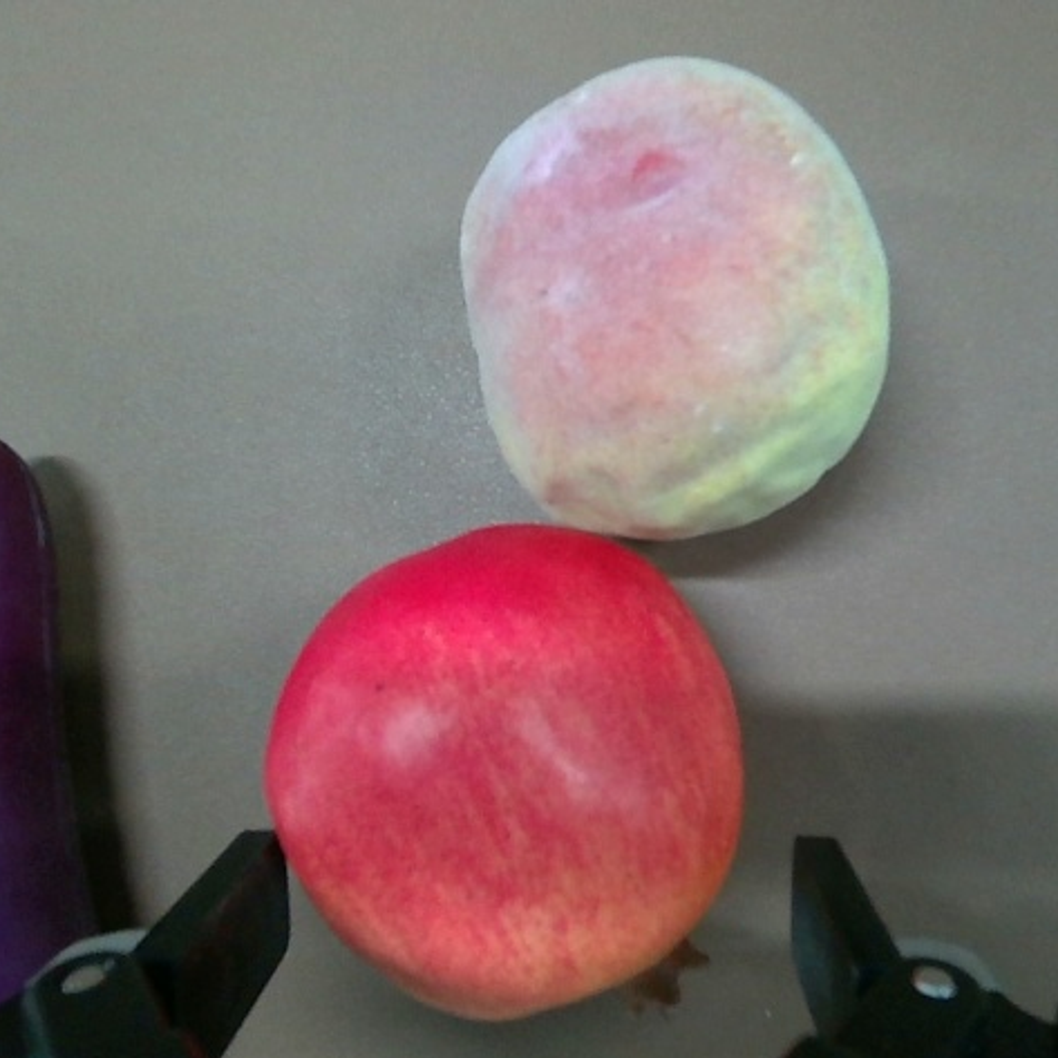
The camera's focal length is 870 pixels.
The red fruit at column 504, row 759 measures seven centimetres across.
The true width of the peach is seven centimetres.
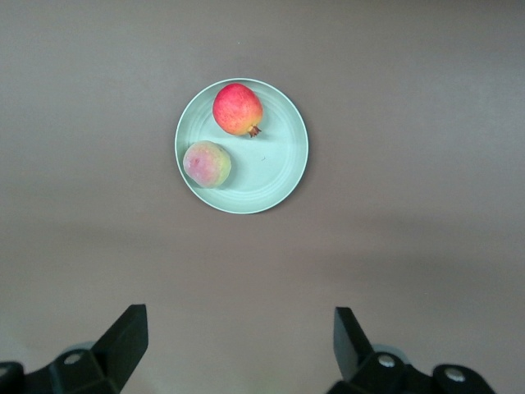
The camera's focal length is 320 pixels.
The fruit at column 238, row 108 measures eight centimetres across.
